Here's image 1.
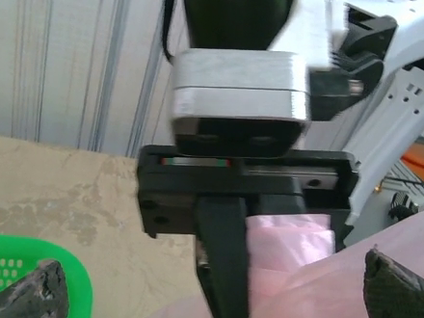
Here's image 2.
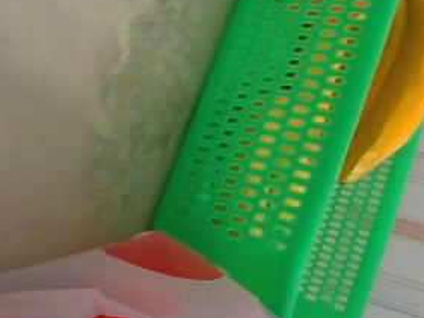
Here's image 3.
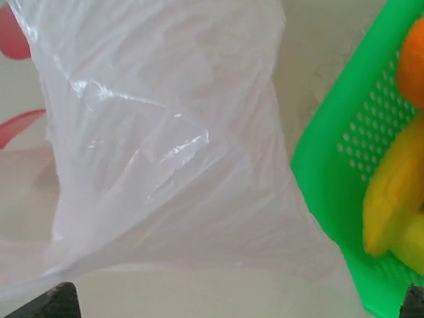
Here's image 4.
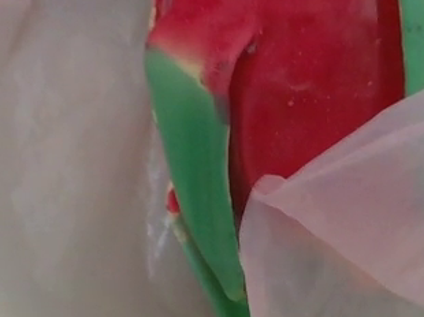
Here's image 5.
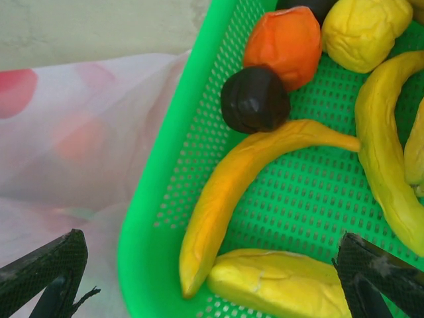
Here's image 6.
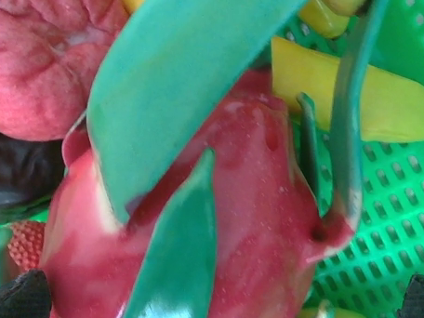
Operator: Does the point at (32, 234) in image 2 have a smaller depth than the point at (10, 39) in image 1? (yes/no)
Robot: Yes.
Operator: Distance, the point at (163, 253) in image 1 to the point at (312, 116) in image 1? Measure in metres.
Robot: ~0.441 m.
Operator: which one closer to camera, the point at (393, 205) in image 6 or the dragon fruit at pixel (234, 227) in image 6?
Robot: The dragon fruit at pixel (234, 227) in image 6.
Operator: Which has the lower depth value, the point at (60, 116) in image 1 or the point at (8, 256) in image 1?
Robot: The point at (8, 256) in image 1.
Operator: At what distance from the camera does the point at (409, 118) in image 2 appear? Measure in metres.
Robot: ~0.440 m.
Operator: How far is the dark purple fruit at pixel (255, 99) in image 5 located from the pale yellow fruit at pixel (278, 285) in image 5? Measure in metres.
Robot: ~0.146 m.
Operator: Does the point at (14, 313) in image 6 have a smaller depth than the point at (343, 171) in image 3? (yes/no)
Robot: Yes.
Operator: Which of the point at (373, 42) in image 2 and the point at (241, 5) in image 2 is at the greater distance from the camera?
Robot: The point at (241, 5) in image 2.
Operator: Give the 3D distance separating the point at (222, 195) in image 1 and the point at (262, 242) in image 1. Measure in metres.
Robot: ~0.025 m.
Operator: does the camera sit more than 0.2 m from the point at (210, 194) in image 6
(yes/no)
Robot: No.
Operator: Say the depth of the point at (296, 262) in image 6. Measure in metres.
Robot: ~0.094 m.
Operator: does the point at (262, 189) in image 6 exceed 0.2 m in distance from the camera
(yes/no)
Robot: No.
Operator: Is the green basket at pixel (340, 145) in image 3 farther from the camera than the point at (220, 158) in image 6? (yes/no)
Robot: Yes.
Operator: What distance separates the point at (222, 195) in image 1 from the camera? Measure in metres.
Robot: ~0.156 m.
